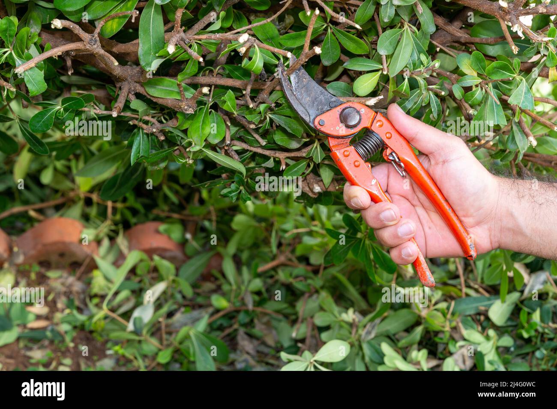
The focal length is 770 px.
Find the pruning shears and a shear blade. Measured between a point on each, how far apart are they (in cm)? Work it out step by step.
Pruning shears: pixel (365, 148), depth ≈ 57.4 cm
Shear blade: pixel (306, 94), depth ≈ 55.2 cm
Gap in the image plane ≈ 5.8 cm
Depth gap = 57.4 - 55.2 = 2.2 cm
Total distance = √(gap in the image plane² + depth gap²) = √(5.8² + 2.2²) = 6.2 cm
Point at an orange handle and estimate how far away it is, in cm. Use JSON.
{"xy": [423, 180], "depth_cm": 58.6}
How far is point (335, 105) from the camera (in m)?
0.561
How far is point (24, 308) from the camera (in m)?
0.858
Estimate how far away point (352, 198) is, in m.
0.585
